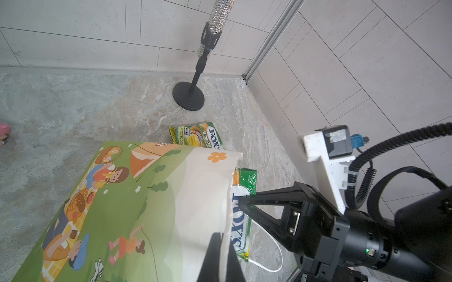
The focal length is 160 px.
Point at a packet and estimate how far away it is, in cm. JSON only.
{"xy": [198, 135], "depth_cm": 48.1}
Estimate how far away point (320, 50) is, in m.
0.570
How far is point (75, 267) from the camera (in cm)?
17.2
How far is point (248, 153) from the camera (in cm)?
55.7
